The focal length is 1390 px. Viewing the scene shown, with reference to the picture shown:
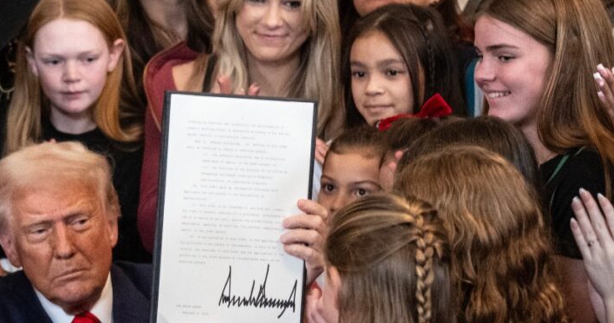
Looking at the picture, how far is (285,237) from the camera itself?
131 inches

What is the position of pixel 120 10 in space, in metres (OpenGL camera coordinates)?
(-0.72, 0.58, -5.36)

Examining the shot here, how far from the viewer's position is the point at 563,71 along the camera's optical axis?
3877 mm

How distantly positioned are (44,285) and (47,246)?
102mm

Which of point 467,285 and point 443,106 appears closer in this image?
point 467,285

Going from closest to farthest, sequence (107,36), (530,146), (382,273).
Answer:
(382,273), (530,146), (107,36)

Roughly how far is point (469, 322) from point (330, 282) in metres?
0.32

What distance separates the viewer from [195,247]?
3.36m

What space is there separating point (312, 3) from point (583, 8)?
120cm

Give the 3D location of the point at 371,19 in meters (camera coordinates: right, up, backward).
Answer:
(0.23, 0.49, -4.82)

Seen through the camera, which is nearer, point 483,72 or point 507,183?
point 507,183

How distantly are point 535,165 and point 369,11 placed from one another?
1.95 m

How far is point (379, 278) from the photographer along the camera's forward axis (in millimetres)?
2863

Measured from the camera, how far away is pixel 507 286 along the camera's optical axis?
3107mm

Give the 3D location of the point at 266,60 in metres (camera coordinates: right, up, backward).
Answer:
(-0.14, 0.35, -4.89)

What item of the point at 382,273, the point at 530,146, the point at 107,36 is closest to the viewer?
the point at 382,273

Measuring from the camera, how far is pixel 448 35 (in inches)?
202

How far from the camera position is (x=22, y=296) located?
12.3 feet

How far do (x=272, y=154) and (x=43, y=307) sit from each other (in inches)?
33.5

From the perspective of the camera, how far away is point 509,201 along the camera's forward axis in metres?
3.15

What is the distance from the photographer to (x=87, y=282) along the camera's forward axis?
3722 millimetres

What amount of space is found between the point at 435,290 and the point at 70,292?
3.99ft

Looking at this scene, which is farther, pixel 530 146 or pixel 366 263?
pixel 530 146
